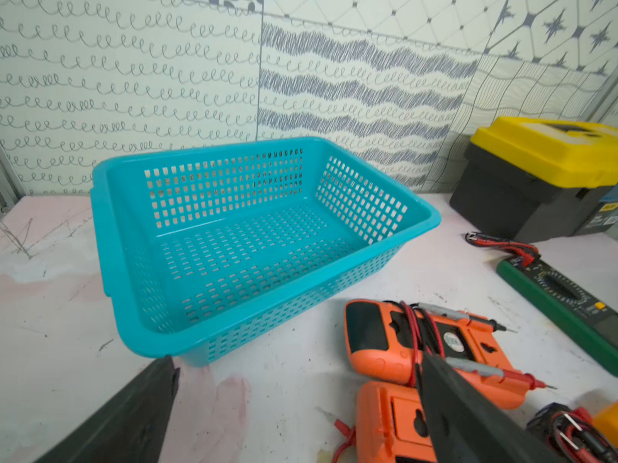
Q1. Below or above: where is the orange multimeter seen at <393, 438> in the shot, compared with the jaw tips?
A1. below

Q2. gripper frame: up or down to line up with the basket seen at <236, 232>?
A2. down

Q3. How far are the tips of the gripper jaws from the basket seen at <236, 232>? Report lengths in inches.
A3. 12.7 inches

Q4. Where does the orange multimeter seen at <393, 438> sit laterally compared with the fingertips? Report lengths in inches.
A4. 2.7 inches to the right

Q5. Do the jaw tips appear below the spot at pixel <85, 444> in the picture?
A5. no

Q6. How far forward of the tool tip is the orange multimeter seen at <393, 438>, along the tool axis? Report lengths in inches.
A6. 1.5 inches

